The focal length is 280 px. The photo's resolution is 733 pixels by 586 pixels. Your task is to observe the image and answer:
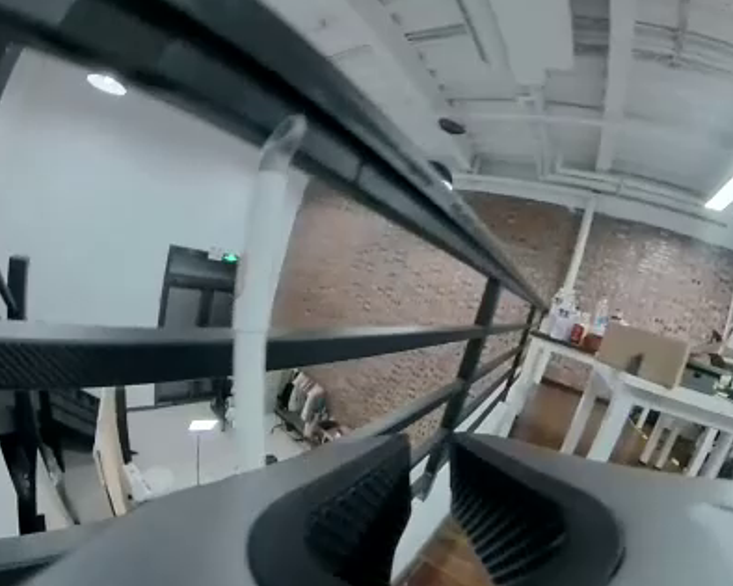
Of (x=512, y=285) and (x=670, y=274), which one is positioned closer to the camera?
(x=512, y=285)

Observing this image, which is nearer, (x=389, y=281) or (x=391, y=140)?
(x=391, y=140)

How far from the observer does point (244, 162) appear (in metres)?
5.141

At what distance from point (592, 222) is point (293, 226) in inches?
232.59

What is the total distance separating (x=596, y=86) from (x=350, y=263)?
14.806ft

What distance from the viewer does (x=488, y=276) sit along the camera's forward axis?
713mm

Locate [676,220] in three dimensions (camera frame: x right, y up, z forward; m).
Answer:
(3.737, 0.954, 2.138)

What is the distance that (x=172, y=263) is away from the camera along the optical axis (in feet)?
15.879

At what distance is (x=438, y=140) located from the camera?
3990mm

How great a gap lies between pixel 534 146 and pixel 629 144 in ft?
3.669

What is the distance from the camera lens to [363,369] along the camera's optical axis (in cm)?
486.6

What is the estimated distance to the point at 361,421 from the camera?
477.9cm

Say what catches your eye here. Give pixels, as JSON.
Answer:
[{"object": "pole", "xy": [261, 272]}]

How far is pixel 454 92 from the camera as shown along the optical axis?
2718mm

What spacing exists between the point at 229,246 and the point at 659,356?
6205 mm

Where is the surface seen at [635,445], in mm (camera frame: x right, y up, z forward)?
(2297, -1380, 1585)

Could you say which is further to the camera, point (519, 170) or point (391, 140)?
point (519, 170)

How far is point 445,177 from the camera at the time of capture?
110.92 inches
